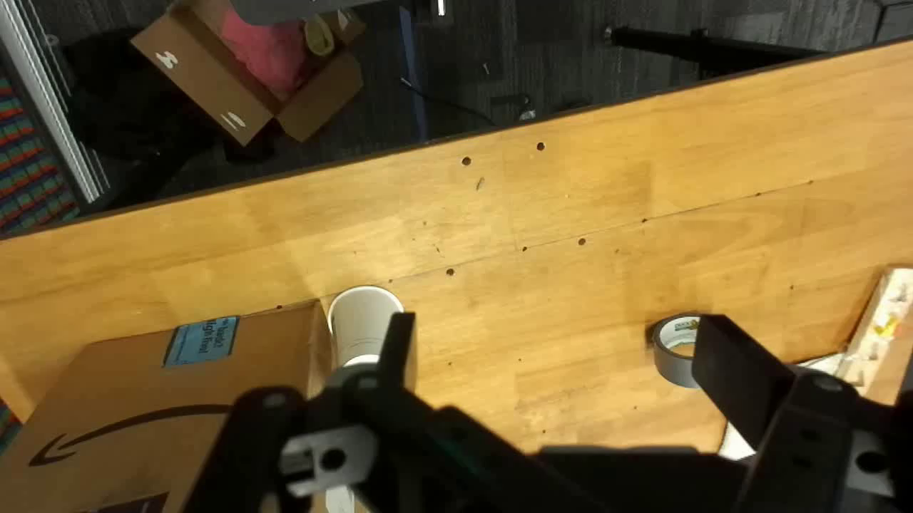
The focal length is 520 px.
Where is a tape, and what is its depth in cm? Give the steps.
Location: (673, 333)
Edge pixels: (674, 383), (675, 315)
Size in pixels = sqrt((675 - 674)**2 + (383 - 315)**2) = 68 px
Physical size ~ 8.7 cm
Distance from the camera = focal length * physical size / size in pixels = 520 * 8.7 / 68 = 66.5 cm
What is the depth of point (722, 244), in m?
0.651
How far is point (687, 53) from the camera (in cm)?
115.7
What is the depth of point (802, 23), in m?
1.589
